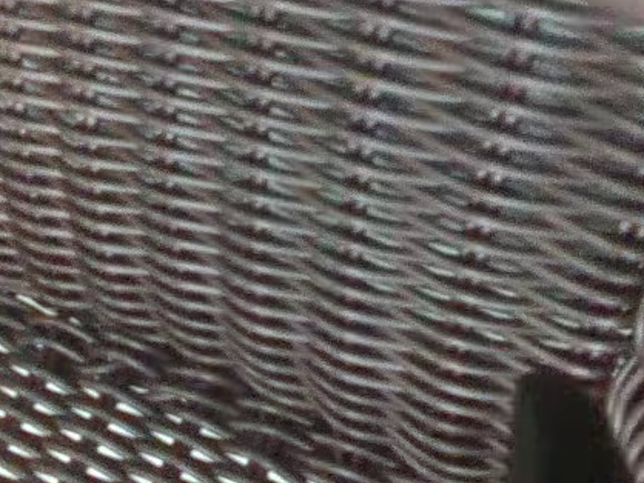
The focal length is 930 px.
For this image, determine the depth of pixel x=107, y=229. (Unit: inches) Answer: 9.5 in
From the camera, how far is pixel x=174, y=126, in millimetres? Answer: 213 mm
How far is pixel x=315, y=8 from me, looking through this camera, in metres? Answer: 0.181 m
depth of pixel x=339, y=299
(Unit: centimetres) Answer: 21.5 cm
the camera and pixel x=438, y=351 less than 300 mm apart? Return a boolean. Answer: true
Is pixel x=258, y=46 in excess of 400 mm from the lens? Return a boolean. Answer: false
